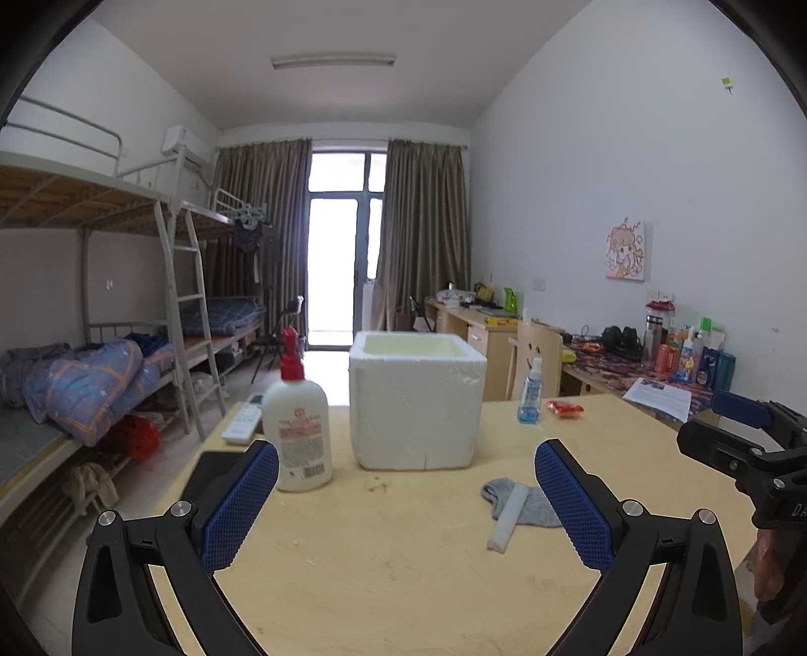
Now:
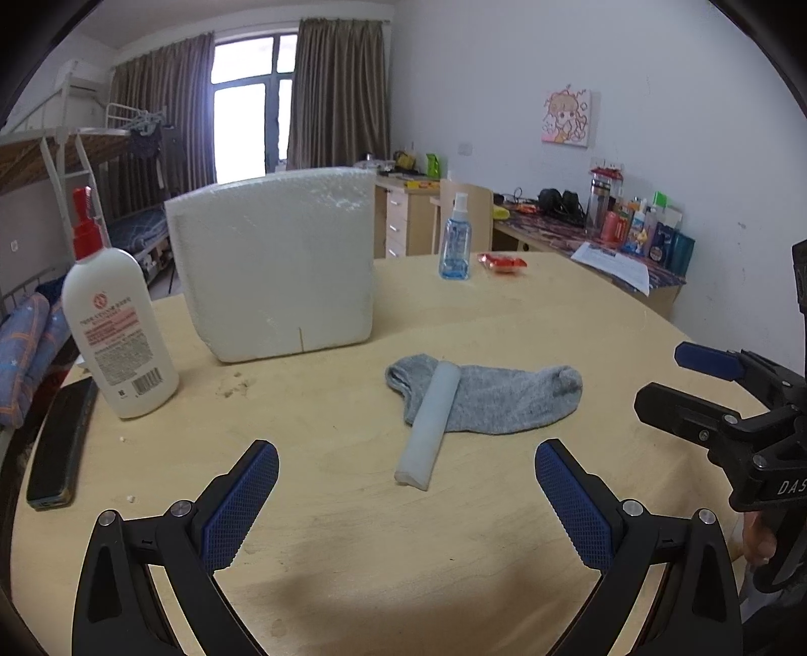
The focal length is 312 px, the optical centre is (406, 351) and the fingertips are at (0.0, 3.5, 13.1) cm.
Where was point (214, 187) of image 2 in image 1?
[379, 351]
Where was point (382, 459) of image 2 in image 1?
[478, 538]
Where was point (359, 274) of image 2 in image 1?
[470, 424]
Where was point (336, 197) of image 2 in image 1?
[463, 375]
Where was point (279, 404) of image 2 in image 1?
[410, 501]
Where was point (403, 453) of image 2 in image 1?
[491, 534]
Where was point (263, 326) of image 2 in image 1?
[402, 449]
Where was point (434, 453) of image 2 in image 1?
[509, 534]
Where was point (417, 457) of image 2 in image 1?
[499, 534]
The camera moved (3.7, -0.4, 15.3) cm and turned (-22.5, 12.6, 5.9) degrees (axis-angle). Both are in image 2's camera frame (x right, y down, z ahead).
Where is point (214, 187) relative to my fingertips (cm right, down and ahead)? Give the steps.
Same point in image 1: (379, 351)
Lens distortion: too large to triangulate
Depth ≈ 18.3 cm
Right of the camera ≈ -14.9 cm
Down from the camera ≈ -12.7 cm
Offset = (right, down, depth) − fingertips = (-14.9, -12.7, 18.3) − (0.0, 3.5, 13.1) = (-14.9, -16.2, 5.2) cm
Would closing now pinch that exact spot? no
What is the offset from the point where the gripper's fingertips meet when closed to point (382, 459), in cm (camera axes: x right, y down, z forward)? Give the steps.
Same point in image 1: (478, 538)
Lens distortion: too large to triangulate
Depth ≈ 19.8 cm
Right of the camera ≈ -1.6 cm
Down from the camera ≈ 7.2 cm
Offset = (right, down, depth) − fingertips = (-1.6, 7.2, 19.8) − (0.0, 3.5, 13.1) = (-1.6, 3.7, 6.7) cm
Would closing now pinch that exact spot? no
